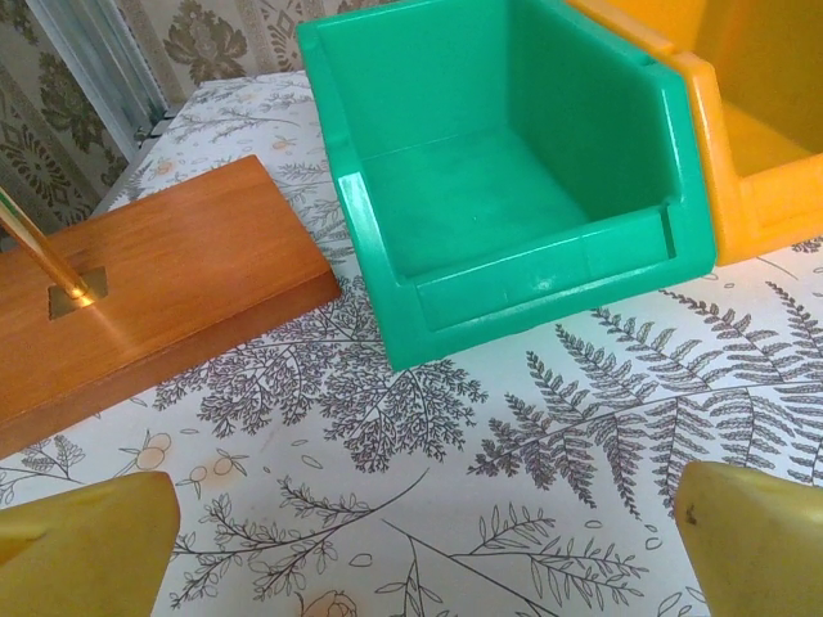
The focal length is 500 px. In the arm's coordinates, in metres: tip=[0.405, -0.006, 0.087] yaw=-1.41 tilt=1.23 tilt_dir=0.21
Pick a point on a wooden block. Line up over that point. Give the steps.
Wooden block: pixel (210, 260)
Where the gripper would land: (455, 597)
Gap right in the image ≈ -0.104 m
Gap up in the image ≈ 0.138 m
Image right, in the arm's axes = (cos(yaw), sin(yaw)) = (cos(-1.41), sin(-1.41)) = (0.160, -0.987)
Image up, in the arm's axes = (-sin(yaw), cos(yaw)) = (0.987, 0.160)
Move = gap right × image right + gap up × image up = -0.104 × (0.160, -0.987) + 0.138 × (0.987, 0.160) = (0.120, 0.125) m
Target = tip + move = (0.405, -0.006) + (0.120, 0.125) = (0.525, 0.119) m
Distance to move = √(0.120² + 0.125²) = 0.173 m
Already lined up (within 0.02 m)? 0.173 ≥ 0.02, so no
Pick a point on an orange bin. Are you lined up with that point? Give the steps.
Orange bin: pixel (747, 57)
Where the gripper would land: (455, 597)
Gap right in the image ≈ 0.176 m
Gap up in the image ≈ 0.245 m
Image right, in the arm's axes = (cos(yaw), sin(yaw)) = (cos(-1.41), sin(-1.41)) = (0.160, -0.987)
Image up, in the arm's axes = (-sin(yaw), cos(yaw)) = (0.987, 0.160)
Move = gap right × image right + gap up × image up = 0.176 × (0.160, -0.987) + 0.245 × (0.987, 0.160) = (0.270, -0.135) m
Target = tip + move = (0.405, -0.006) + (0.270, -0.135) = (0.675, -0.141) m
Distance to move = √(0.270² + (-0.135)²) = 0.302 m
Lined up (within 0.02 m)? 0.302 ≥ 0.02, so no
